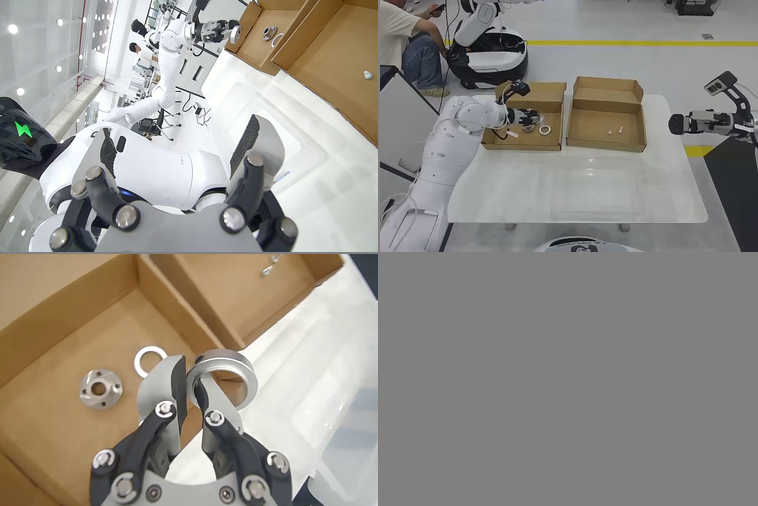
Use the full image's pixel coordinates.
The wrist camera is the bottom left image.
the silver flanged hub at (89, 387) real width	0.056m
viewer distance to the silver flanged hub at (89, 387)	0.219m
